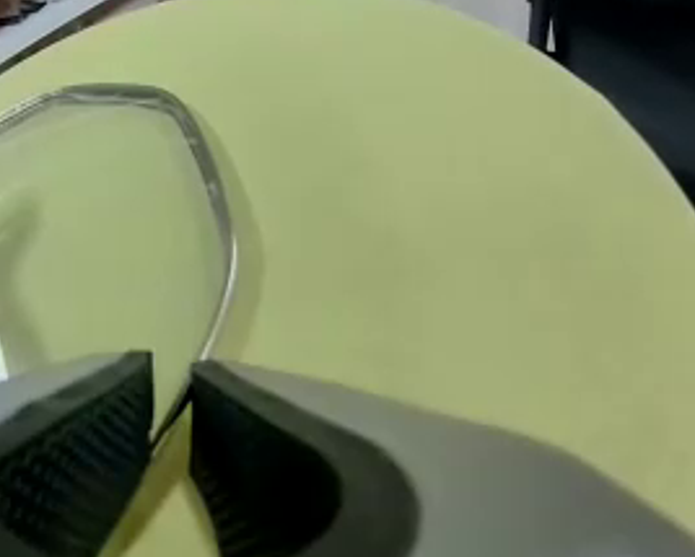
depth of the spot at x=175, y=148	170 millimetres
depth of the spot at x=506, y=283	133 millimetres
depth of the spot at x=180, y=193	157 millimetres
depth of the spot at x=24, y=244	149 millimetres
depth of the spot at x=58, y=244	148 millimetres
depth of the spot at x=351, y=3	218 millimetres
